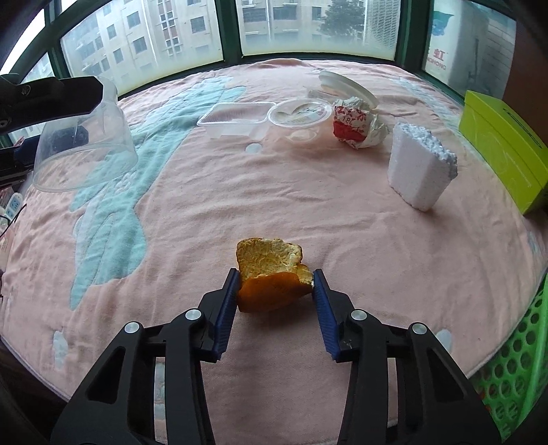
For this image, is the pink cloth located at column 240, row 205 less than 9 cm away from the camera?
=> No
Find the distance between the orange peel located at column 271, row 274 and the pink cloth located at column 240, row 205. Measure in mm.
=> Roughly 80 mm in a straight line.
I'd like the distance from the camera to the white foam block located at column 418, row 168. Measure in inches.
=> About 5.2 in from the camera.
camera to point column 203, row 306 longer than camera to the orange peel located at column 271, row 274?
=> No
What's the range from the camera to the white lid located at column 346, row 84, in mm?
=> Maybe 212 mm.
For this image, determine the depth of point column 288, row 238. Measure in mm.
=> About 151 mm from the camera.
